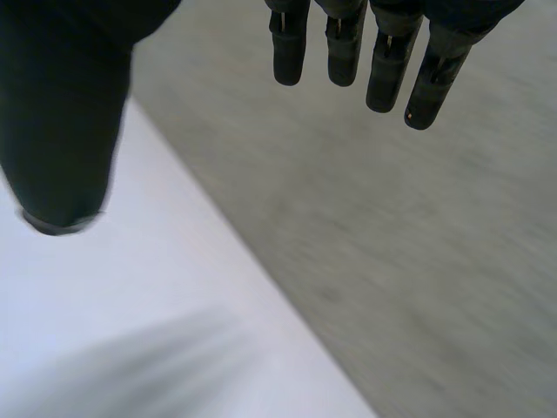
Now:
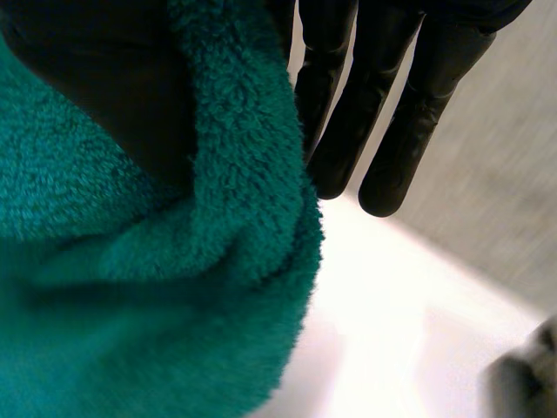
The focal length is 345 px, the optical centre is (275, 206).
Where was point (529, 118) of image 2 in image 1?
[435, 270]
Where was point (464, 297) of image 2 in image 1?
out of view
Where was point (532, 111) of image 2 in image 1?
[438, 264]
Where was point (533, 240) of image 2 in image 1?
[409, 391]
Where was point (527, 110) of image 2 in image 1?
[435, 261]
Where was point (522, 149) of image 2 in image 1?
[422, 296]
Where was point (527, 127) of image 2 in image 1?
[431, 277]
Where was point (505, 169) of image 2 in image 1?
[402, 310]
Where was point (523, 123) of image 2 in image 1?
[429, 272]
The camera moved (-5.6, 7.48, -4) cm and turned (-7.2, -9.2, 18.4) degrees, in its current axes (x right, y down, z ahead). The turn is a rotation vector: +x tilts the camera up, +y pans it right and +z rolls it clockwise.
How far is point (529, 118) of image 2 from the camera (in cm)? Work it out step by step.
In image 1: (435, 270)
Lens distortion: small
Corrected for the turn = (435, 270) rotated by (7.2, 9.2, -18.4) degrees = (513, 163)
Disparity in y = 163 - 118 = 45 px
Pixels from centre = 163 - 206 = -43 px
Depth = (focal length × move down - pixels from centre × move ahead) / disparity = (345 × 7.48 - (-43) × (-4)) / 45 = (2580.6 - 172) / 45 = 2408.6 / 45 = 53.5 cm
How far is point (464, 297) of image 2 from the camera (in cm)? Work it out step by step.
In image 1: out of view, so can't triangulate
Depth ≈ 45.6 cm
